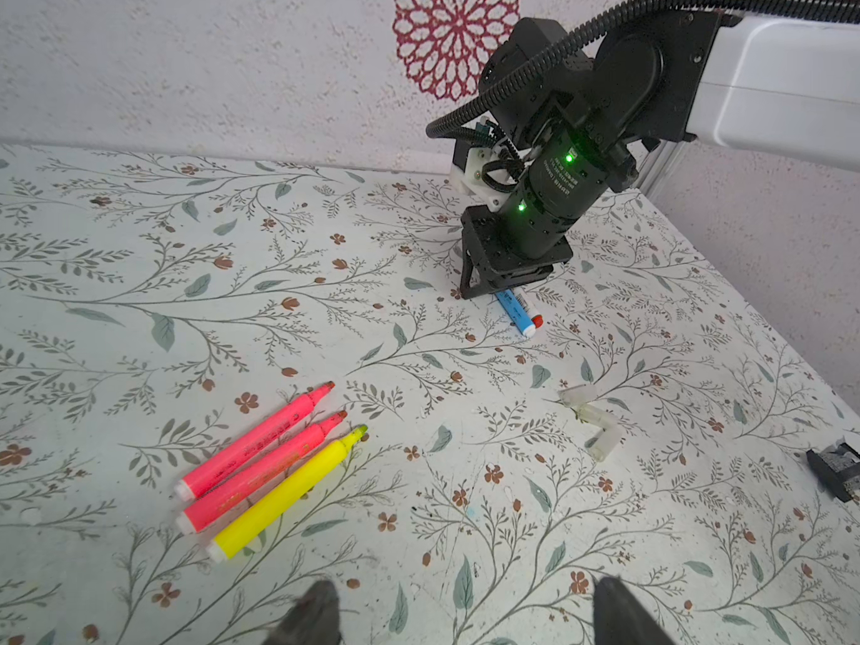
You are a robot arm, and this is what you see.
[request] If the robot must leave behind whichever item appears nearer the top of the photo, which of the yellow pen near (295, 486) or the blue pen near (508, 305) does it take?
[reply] the yellow pen
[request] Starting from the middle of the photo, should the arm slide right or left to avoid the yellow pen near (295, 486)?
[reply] right
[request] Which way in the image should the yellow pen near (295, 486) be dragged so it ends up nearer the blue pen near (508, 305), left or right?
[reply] right
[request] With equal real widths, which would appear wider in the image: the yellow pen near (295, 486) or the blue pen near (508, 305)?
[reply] the yellow pen
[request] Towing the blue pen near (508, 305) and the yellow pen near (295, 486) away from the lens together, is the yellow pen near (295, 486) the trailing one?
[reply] yes
